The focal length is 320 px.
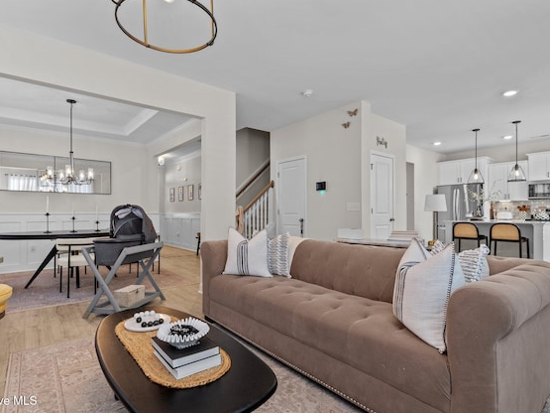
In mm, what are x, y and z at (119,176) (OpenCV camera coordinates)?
(-3483, -675, 6982)

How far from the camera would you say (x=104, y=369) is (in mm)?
1353

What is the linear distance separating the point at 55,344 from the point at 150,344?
5.10ft

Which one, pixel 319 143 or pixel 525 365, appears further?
pixel 319 143

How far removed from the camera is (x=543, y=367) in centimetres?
173

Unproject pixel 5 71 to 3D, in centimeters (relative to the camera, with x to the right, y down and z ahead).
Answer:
(-248, -123, 284)

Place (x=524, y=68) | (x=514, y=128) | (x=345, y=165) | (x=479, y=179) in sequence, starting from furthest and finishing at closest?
1. (x=479, y=179)
2. (x=514, y=128)
3. (x=345, y=165)
4. (x=524, y=68)

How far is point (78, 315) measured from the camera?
10.7 feet

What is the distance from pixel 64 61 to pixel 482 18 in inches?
157

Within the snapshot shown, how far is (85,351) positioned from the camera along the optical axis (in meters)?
2.41

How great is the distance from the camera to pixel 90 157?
6551 mm

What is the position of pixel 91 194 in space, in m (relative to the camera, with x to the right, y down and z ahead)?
(-3.86, -0.26, 6.55)

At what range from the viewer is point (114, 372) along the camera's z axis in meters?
1.31

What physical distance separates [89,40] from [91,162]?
4068mm

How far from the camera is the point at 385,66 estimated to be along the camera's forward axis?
382cm

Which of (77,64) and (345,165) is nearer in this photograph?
(77,64)

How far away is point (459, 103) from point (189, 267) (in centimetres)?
543

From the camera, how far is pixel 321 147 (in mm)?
5566

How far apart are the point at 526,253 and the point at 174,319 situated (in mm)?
6873

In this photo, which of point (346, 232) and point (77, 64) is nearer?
point (77, 64)

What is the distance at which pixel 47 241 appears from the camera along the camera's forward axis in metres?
5.82

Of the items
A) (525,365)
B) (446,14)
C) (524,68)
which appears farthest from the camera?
(524,68)

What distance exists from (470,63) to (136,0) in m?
3.60
